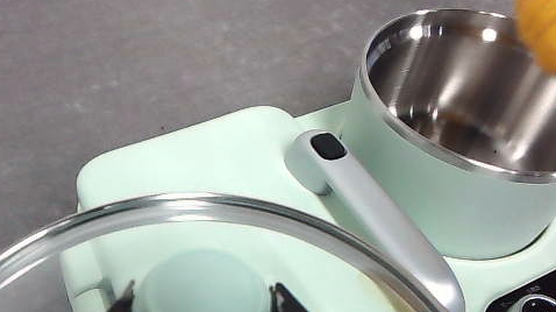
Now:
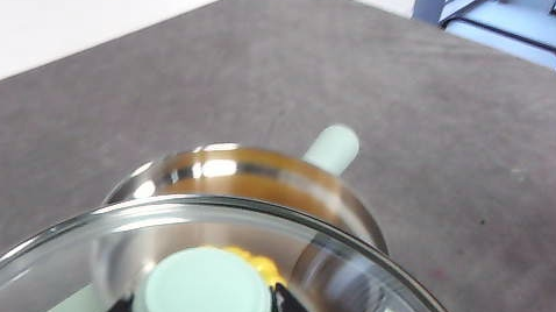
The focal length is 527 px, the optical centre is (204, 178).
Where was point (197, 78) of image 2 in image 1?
out of view
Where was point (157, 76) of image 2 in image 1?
out of view
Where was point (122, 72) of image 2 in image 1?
out of view
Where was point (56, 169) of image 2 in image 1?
[292, 24]
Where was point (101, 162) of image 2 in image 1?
[332, 25]
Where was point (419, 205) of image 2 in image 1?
out of view
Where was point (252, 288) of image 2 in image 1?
moved
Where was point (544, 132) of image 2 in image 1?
out of view
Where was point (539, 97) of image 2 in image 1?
out of view
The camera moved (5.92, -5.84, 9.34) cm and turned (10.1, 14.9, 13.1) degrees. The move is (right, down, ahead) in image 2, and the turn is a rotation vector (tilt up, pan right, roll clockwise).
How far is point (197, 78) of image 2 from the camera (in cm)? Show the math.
Same point in image 1: out of view, so can't triangulate
Depth by eye ≈ 68.7 cm
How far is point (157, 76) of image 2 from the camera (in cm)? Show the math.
Same point in image 1: out of view, so can't triangulate
Depth by eye ≈ 68.5 cm
